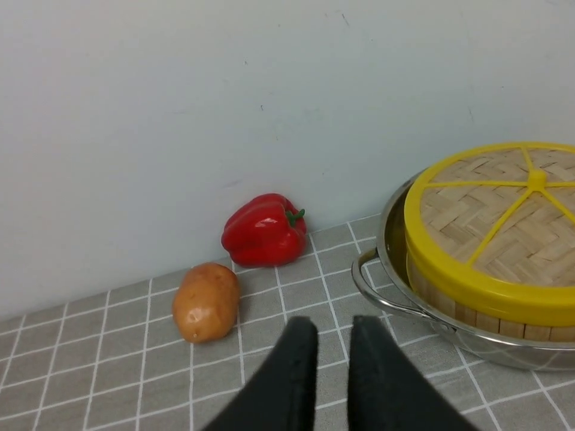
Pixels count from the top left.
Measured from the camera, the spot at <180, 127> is 535 mm away.
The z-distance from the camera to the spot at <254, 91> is 528 mm.
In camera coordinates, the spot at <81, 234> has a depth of 582 mm.
